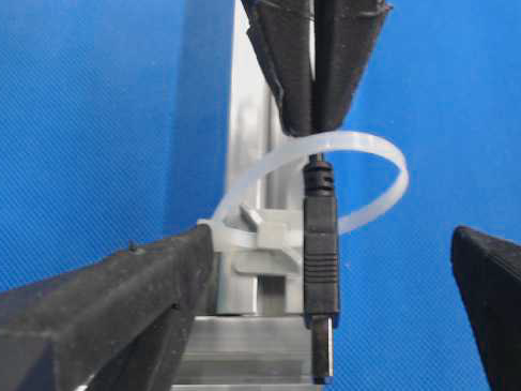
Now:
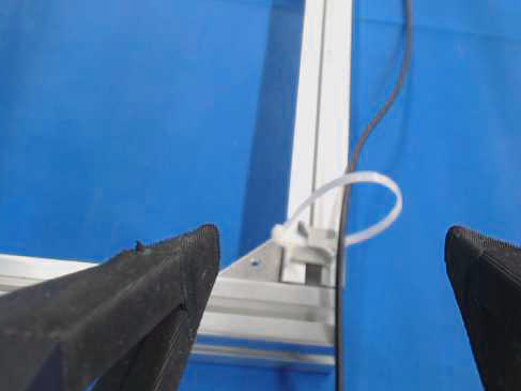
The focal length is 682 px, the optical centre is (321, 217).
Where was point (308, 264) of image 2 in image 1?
[262, 277]
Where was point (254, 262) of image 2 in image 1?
hidden
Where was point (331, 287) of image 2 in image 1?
[304, 313]
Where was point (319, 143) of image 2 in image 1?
hidden
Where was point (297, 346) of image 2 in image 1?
out of view
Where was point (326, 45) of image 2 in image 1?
out of view
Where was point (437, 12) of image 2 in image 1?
out of view
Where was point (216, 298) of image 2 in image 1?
hidden
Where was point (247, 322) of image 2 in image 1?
out of view
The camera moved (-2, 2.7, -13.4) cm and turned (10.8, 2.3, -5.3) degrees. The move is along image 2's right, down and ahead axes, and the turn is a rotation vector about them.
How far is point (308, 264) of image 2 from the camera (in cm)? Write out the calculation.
Same point in image 1: (262, 277)
Lens distortion: small
Without the rotation = (262, 277) rotated by (-10.8, -2.3, 5.3) degrees = (220, 403)
Shift in y = 403 - 264 = 139 px
Pixels from centre = 403 - 217 = 186 px
Depth = (focal length * move down - pixels from centre * move ahead) / shift = (682 * 2.7 - 186 * (-13.4)) / 139 = (1841.4 - (-2492.4)) / 139 = 4333.8 / 139 = 31.2 cm
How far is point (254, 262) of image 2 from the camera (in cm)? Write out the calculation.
Same point in image 1: hidden, so can't triangulate
Depth by eye ~ 31.7 cm
